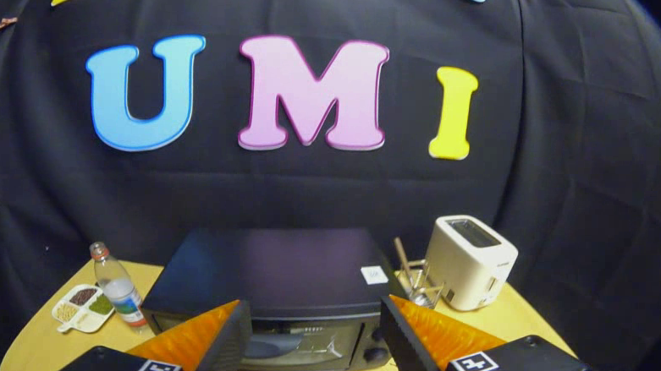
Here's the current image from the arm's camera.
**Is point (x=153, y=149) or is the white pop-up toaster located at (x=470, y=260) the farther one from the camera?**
point (x=153, y=149)

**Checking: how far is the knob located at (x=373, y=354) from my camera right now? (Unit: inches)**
12.3

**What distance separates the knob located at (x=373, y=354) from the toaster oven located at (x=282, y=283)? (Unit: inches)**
6.9

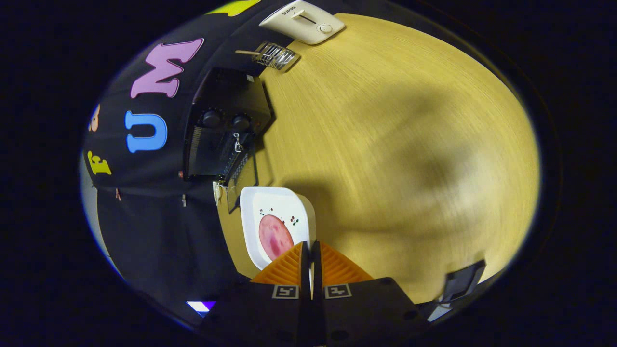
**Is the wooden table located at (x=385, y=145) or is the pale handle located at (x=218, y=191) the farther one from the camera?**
pale handle

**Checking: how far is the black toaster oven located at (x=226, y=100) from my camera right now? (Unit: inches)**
9.5

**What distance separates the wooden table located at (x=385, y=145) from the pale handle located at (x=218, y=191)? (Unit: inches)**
30.4

